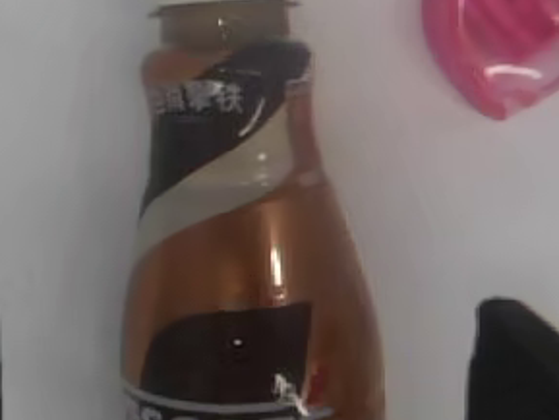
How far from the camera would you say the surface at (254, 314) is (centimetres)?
The range from the camera to the surface at (254, 314) is 18.9 cm.

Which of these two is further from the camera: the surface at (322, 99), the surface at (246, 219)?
Between the surface at (322, 99) and the surface at (246, 219), the one lying at greater depth is the surface at (322, 99).

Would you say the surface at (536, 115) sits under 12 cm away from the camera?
no

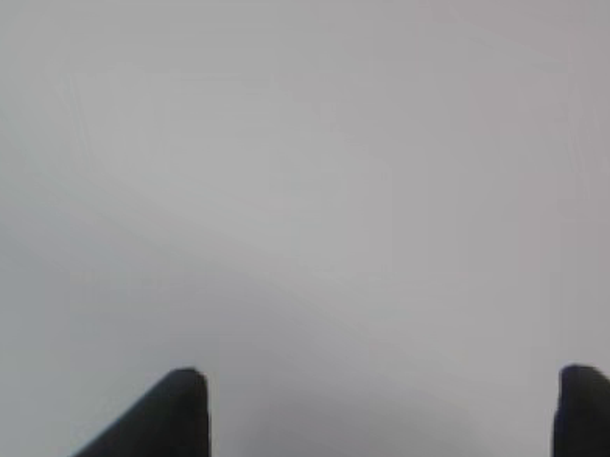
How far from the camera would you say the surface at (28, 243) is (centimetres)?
The range from the camera to the surface at (28, 243) is 29.0 cm.

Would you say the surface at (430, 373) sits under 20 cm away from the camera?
no

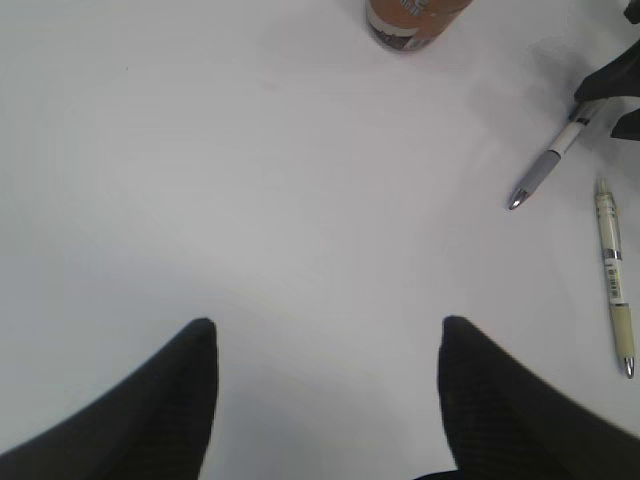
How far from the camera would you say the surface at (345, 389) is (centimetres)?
The range from the camera to the surface at (345, 389) is 31.0 cm.

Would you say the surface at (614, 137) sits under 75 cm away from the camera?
yes

